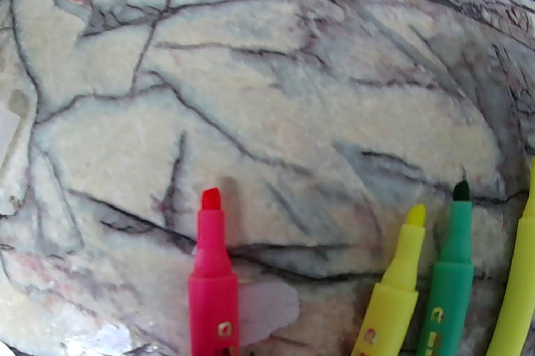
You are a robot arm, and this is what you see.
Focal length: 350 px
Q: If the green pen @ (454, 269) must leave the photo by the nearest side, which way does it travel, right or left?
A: Right.
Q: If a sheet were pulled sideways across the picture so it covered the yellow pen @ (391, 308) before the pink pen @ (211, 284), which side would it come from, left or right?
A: Right.
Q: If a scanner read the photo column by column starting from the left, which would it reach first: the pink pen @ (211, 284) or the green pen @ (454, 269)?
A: The pink pen.
